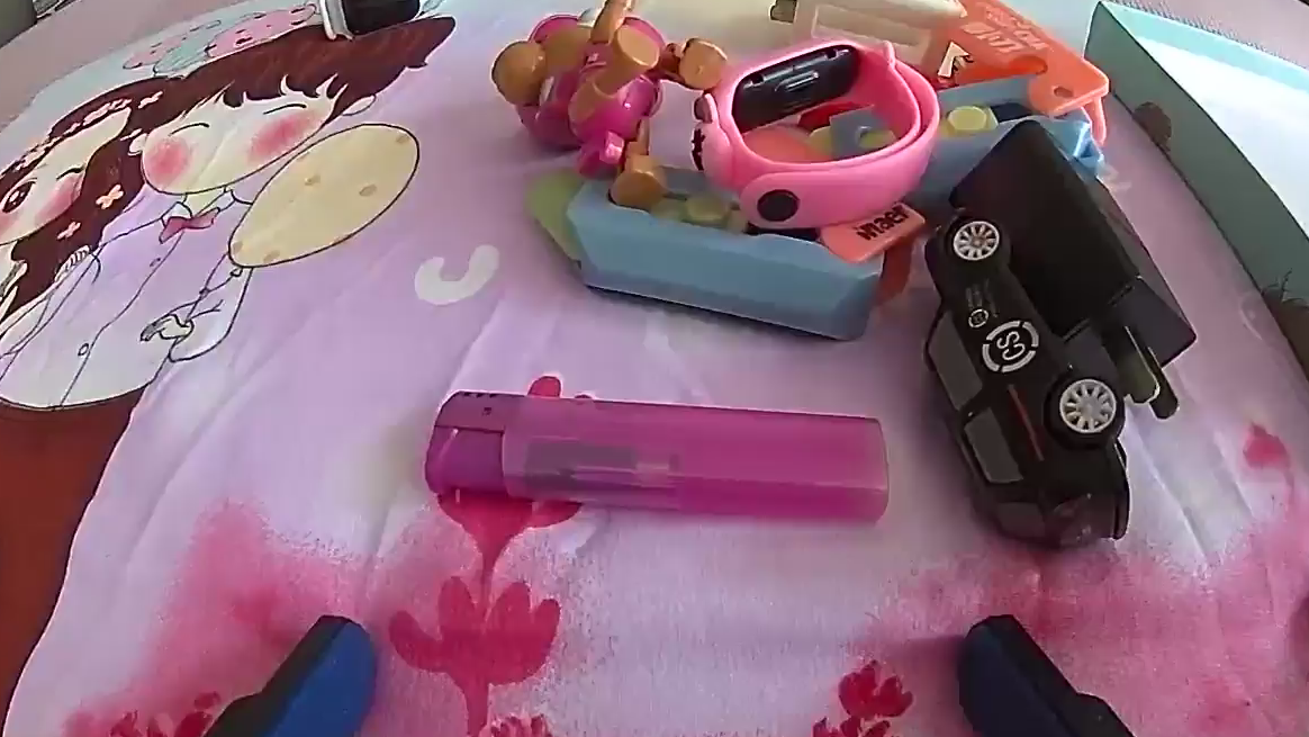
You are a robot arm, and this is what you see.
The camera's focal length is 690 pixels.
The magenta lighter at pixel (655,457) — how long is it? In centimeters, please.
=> 7.9 cm
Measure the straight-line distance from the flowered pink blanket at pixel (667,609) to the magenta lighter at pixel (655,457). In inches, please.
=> 1.0 in
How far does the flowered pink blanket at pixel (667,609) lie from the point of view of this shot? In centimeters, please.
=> 10.7 cm
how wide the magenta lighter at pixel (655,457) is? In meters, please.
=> 0.018 m
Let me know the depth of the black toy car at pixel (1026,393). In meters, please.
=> 0.104 m
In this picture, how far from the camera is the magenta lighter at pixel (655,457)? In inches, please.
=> 4.5 in
